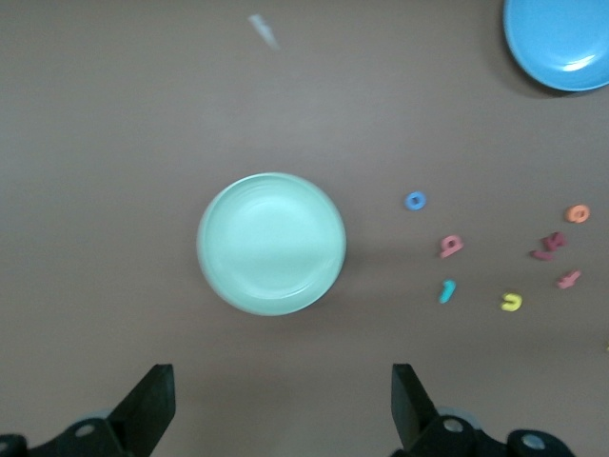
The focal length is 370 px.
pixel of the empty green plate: (272,244)
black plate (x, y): Not found.
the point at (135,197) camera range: 52.1 cm.
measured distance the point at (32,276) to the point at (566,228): 78.2 cm.
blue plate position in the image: (561,39)
